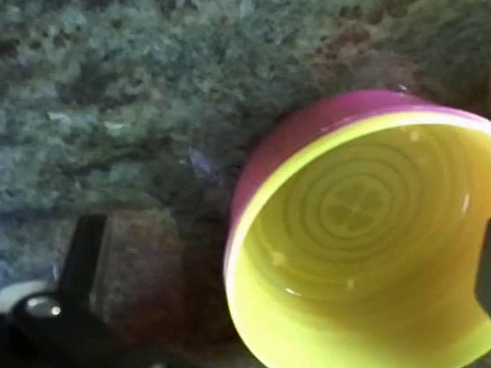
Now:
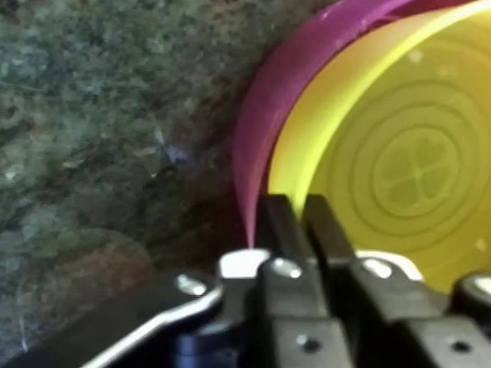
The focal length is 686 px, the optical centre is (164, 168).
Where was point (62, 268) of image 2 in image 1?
[127, 213]
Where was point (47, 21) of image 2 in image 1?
[190, 25]
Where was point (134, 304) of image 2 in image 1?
on the gripper
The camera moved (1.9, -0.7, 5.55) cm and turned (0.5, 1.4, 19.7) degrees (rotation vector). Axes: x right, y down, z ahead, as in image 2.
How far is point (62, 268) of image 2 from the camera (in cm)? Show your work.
Match in image 1: (127, 213)
Lens distortion: small
Without the rotation = (127, 213) rotated by (-0.5, -1.4, -19.7) degrees = (129, 232)
Parallax in x = 129 - 62 = 67 px
Pixels from centre = 129 - 164 = -35 px
Depth = (focal length * move right - pixels from centre * move ahead) / parallax = (686 * 1.9 - (-35) * 5.55) / 67 = (1303.4 - (-194.25)) / 67 = 1497.65 / 67 = 22.4 cm
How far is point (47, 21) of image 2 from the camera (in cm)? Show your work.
Match in image 1: (190, 25)
Lens distortion: small
Without the rotation = (190, 25) rotated by (-0.5, -1.4, -19.7) degrees = (125, 34)
Parallax in x = 125 - 47 = 78 px
Pixels from centre = 125 - 164 = -39 px
Depth = (focal length * move right - pixels from centre * move ahead) / parallax = (686 * 1.9 - (-39) * 5.55) / 78 = (1303.4 - (-216.45)) / 78 = 1519.85 / 78 = 19.5 cm
